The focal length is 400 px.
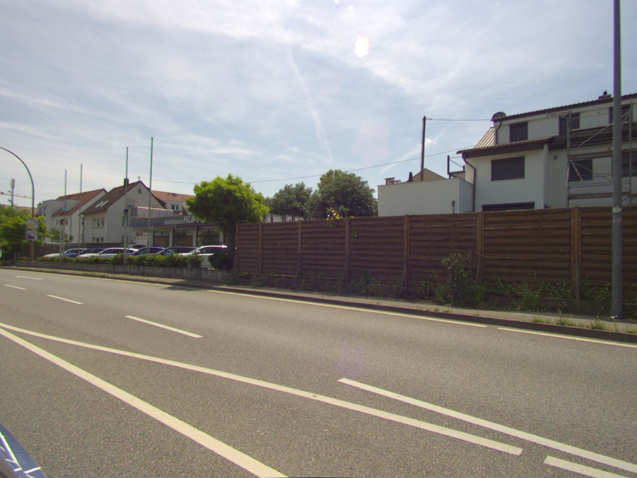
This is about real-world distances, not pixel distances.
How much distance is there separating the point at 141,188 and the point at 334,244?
56.8m

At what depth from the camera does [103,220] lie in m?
58.1

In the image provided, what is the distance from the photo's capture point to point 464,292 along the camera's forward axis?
893 centimetres

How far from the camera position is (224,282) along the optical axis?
14.6 m

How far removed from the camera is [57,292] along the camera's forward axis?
13.3 metres

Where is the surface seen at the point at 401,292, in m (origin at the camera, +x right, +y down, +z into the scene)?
(2.09, 1.33, 10.07)

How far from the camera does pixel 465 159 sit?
2280 cm

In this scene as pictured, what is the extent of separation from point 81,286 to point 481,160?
833 inches

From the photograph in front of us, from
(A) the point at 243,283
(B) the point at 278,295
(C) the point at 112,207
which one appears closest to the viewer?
(B) the point at 278,295

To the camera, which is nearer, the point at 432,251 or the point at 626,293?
the point at 626,293

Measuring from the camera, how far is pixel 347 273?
11.5 m

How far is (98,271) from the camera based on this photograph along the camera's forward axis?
2376cm

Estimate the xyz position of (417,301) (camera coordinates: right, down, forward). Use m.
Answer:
(2.34, 1.44, 9.41)

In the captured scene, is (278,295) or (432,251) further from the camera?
(278,295)

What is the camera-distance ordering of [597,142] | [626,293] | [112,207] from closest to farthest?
[626,293], [597,142], [112,207]

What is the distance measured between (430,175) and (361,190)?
11231mm

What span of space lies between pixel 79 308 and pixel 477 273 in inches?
377

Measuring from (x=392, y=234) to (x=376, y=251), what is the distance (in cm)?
67

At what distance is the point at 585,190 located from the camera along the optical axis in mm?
21605

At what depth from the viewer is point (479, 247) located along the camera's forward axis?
917cm

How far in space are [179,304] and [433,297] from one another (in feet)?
20.8

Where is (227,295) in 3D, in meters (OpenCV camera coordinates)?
(-2.75, 1.66, 12.05)

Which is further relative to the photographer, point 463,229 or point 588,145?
point 588,145
